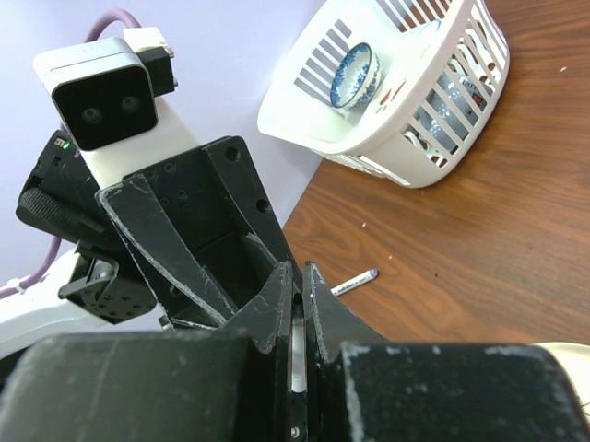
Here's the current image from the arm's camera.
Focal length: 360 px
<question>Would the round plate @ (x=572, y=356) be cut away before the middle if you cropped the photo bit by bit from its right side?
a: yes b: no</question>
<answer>a</answer>
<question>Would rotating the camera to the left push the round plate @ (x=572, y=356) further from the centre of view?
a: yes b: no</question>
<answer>a</answer>
